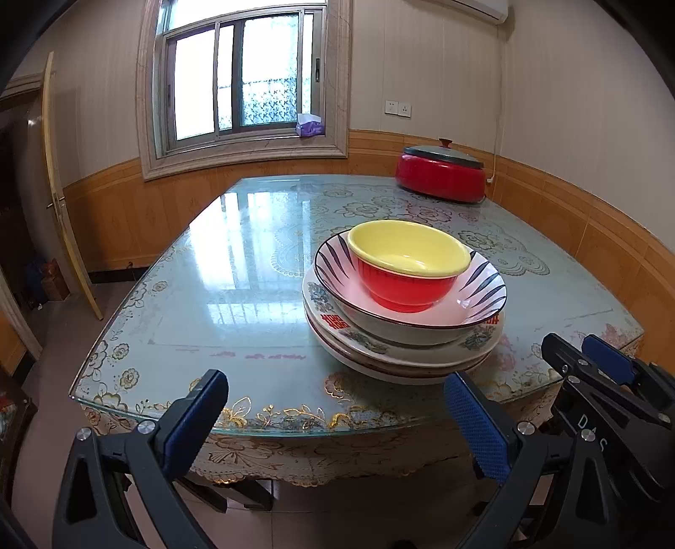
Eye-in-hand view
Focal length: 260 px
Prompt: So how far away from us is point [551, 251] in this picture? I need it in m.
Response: Roughly 0.505 m from the viewpoint.

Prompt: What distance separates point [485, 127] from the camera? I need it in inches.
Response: About 52.8 in from the camera.

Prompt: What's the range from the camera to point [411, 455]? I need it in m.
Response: Its depth is about 0.245 m.

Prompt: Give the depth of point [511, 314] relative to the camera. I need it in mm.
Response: About 298 mm from the camera.

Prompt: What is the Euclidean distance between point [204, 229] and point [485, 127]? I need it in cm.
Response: That's roughly 191.1 cm.

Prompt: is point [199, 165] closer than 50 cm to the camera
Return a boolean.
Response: false

